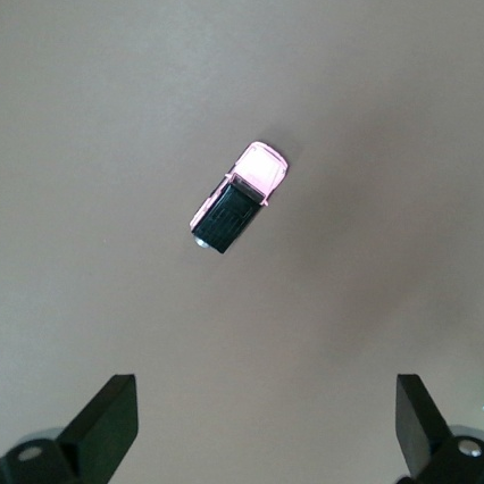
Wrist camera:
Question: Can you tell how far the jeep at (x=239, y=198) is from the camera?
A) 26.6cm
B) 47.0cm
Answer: B) 47.0cm

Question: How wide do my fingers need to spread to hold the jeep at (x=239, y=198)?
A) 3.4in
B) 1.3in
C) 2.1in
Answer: C) 2.1in

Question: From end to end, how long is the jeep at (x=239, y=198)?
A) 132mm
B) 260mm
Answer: A) 132mm

